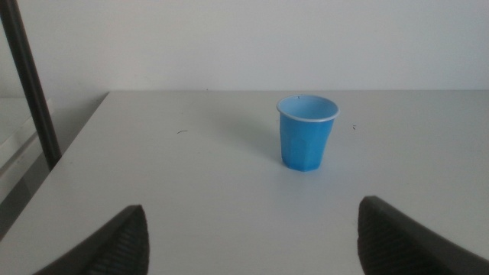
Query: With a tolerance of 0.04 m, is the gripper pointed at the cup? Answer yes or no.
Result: no
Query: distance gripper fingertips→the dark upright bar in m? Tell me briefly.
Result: Distance is 0.384 m.
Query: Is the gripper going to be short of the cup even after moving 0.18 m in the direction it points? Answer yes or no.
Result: yes
